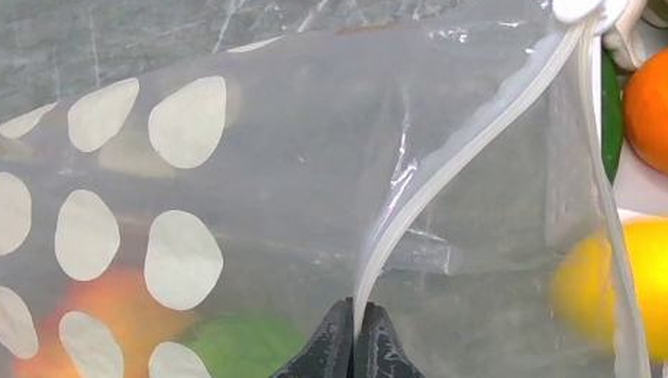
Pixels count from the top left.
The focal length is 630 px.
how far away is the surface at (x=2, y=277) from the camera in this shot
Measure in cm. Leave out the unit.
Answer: 23.1
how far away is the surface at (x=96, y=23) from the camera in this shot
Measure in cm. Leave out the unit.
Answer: 41.0
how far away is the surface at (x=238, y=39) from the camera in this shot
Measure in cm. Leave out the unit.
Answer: 41.5
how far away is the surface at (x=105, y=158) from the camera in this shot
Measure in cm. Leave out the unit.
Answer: 20.2
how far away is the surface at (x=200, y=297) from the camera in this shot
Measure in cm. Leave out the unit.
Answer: 18.5
